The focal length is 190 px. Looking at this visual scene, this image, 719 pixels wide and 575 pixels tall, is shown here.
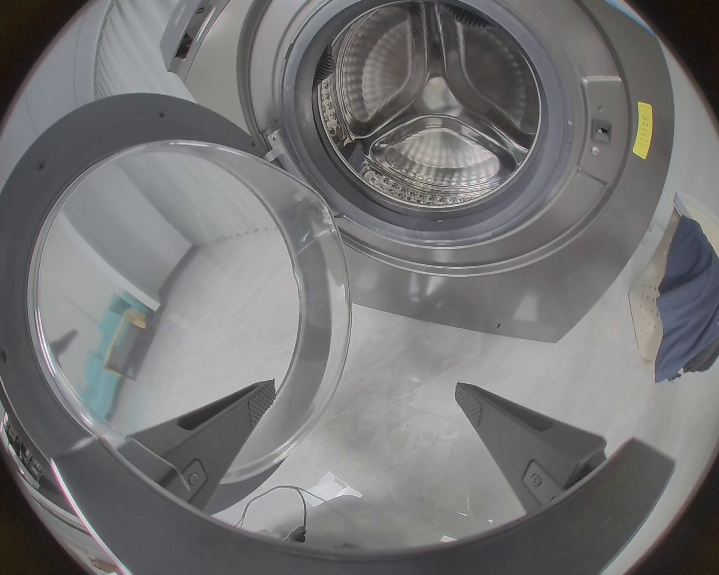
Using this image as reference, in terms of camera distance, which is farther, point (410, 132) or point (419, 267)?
point (410, 132)

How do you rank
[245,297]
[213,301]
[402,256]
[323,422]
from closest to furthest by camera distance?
[402,256] < [323,422] < [245,297] < [213,301]

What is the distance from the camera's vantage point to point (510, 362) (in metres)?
0.376

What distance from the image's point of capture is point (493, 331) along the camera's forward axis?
40.4 cm

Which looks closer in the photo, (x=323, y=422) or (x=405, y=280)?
(x=405, y=280)

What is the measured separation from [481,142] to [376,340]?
0.582 metres

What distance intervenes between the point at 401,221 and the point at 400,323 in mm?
343

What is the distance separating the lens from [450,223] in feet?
0.872

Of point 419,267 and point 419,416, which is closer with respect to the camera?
point 419,267

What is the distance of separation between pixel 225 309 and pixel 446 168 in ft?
4.345

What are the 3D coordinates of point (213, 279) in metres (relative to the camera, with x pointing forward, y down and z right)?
(1.481, -0.063, -1.294)

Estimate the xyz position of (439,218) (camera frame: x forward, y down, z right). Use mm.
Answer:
(290, -109, 127)

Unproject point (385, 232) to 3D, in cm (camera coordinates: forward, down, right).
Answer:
(30.7, -8.8, 4.1)

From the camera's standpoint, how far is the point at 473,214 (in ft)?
0.803

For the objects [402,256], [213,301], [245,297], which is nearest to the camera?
[402,256]

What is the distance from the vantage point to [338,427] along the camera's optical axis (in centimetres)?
45.3

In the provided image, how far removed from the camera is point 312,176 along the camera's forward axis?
268 millimetres

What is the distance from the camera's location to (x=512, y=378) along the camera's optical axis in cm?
35.6

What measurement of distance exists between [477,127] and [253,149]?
43.4 centimetres

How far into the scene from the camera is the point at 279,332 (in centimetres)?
75.8

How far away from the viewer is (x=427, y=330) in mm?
519

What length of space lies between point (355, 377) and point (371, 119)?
69.2cm

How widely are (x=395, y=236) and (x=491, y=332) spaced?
34.7 cm
